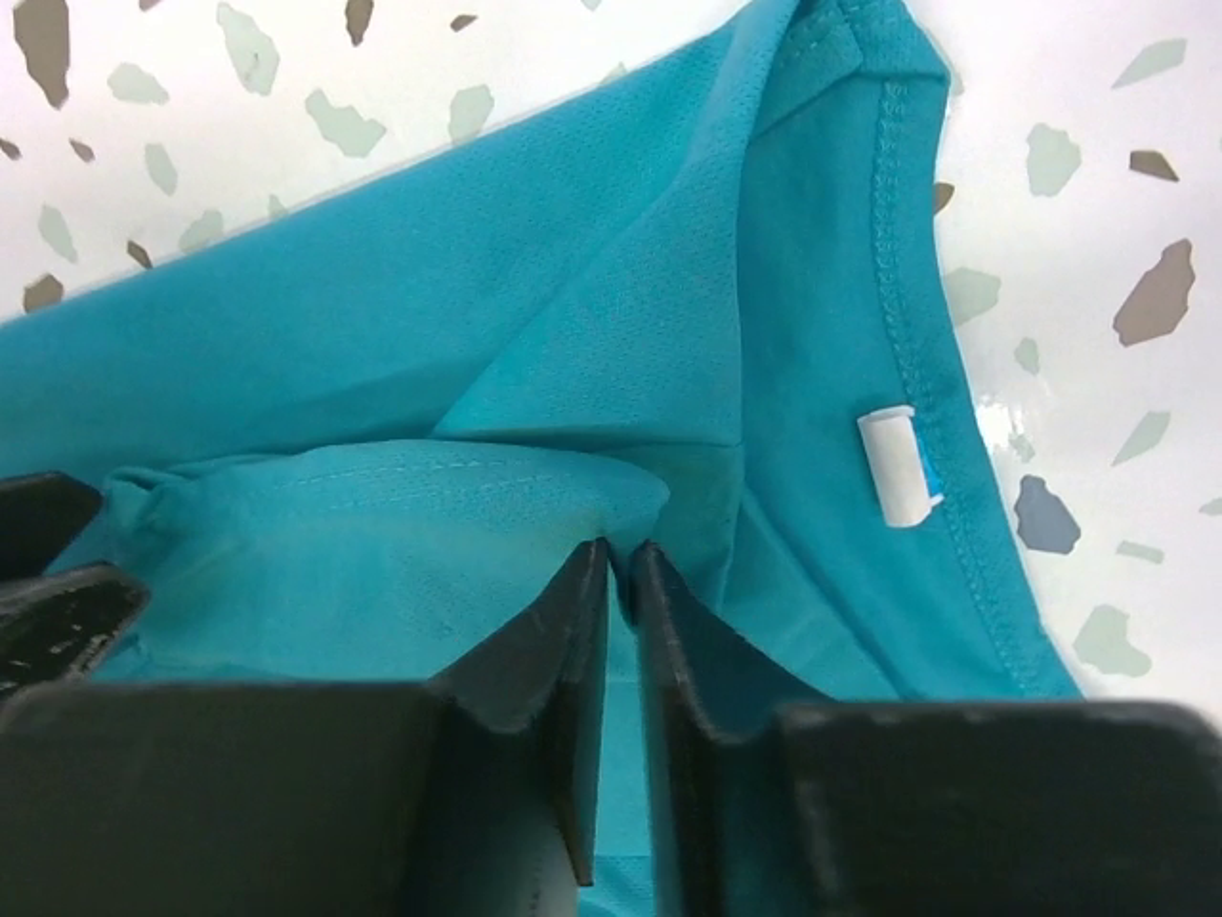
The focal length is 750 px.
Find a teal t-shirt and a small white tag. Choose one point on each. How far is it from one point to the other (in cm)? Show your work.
Teal t-shirt: at (621, 319), depth ~ 15.0 cm
Small white tag: at (905, 488), depth ~ 16.6 cm
Offset across the image ~ 7.1 cm
Depth offset = 16.6 - 15.0 = 1.6 cm
Distance = sqrt(offset across the image**2 + depth offset**2) = sqrt(7.1**2 + 1.6**2) = 7.3 cm
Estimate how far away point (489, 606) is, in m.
0.177
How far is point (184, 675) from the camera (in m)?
0.201
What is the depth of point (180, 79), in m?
0.171
